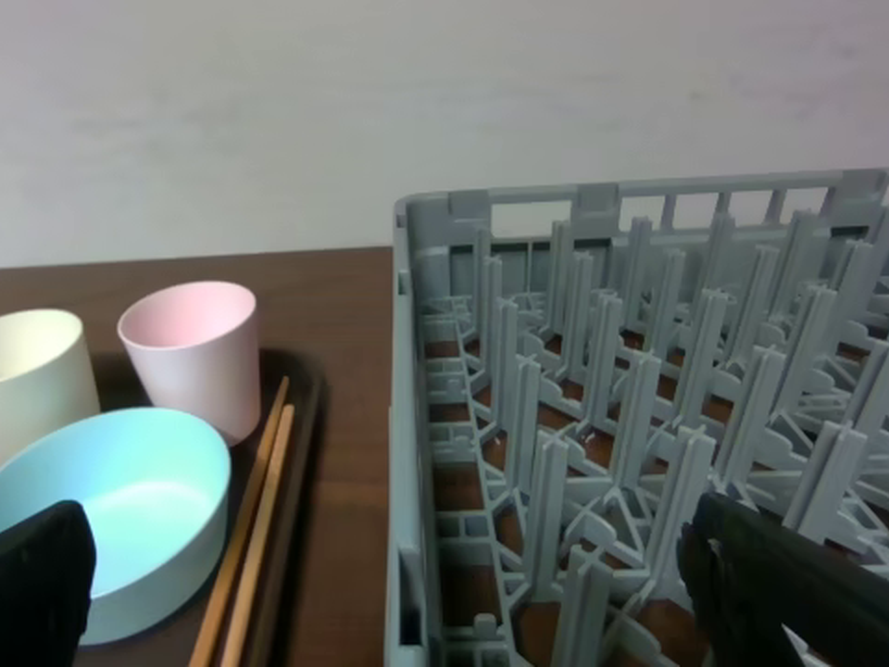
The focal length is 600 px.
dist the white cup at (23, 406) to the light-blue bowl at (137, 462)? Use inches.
That's roughly 2.6 in.
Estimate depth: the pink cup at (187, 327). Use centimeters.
37.6 cm.
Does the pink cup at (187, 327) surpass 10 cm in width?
No
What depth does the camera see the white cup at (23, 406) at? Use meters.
I'd say 0.308 m.
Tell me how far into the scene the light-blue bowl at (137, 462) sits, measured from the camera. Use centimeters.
That's 33.5 cm.
